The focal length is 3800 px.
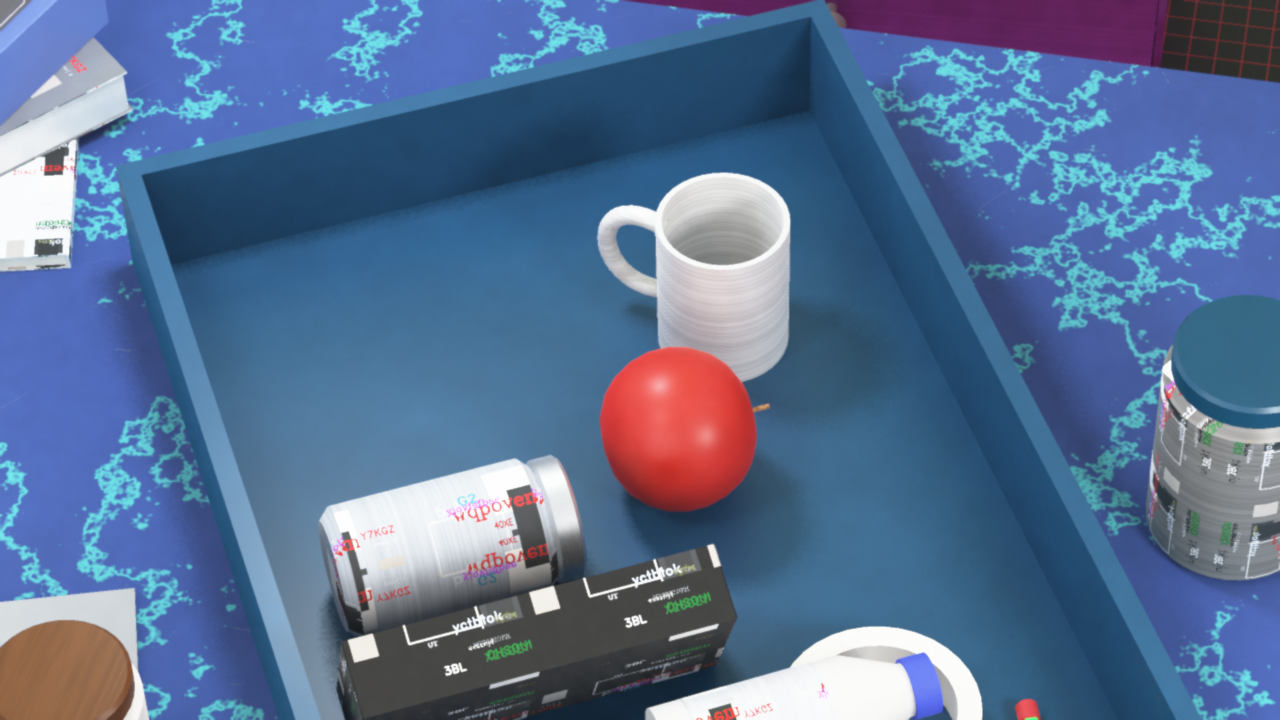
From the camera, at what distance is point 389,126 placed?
2050mm

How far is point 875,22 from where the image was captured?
2945mm

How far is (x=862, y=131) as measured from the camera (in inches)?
80.53

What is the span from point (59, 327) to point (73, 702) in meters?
0.363

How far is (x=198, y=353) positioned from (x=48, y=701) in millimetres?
258

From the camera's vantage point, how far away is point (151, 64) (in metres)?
2.185

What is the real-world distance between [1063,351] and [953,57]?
0.763ft

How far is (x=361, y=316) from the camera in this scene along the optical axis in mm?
2045

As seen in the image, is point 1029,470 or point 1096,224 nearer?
point 1029,470

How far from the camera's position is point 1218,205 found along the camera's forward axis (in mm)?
2092

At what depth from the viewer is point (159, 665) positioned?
1.893 m

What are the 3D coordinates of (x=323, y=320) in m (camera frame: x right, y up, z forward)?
(-0.170, 0.021, 2.044)

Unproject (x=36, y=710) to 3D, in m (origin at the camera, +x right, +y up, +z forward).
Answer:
(-0.275, -0.160, 1.731)

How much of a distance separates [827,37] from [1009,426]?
0.921 feet

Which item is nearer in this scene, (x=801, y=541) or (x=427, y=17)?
(x=801, y=541)

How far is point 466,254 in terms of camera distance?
81.67 inches

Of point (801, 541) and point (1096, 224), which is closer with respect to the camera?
point (801, 541)
